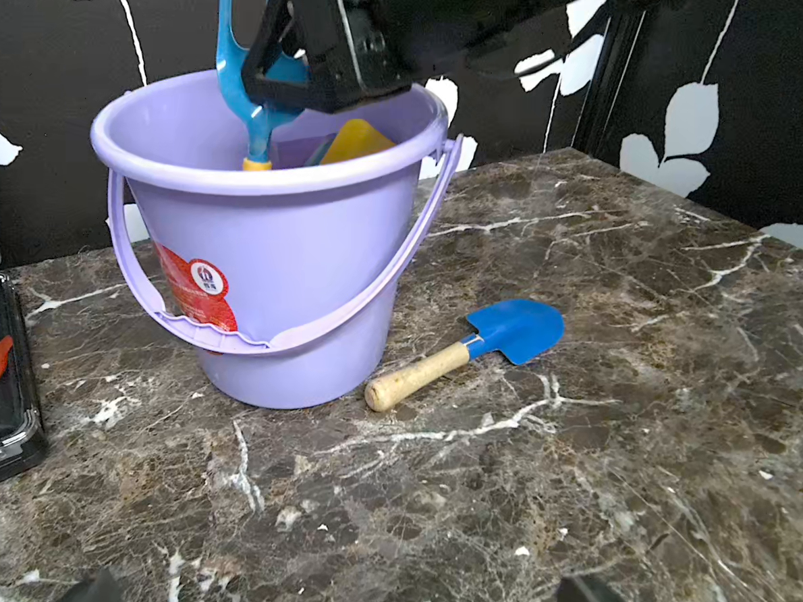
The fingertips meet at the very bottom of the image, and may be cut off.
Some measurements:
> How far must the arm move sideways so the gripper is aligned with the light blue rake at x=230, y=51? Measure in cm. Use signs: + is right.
-5.7
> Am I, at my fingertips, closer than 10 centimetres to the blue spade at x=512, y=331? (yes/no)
no
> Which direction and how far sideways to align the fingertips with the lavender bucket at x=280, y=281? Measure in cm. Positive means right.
-3.0
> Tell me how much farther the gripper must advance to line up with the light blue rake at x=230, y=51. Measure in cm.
22.2
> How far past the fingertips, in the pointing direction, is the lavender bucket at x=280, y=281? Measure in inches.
6.7
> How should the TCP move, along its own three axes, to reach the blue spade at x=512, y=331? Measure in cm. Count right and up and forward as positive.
14.9, -8.0, 28.3
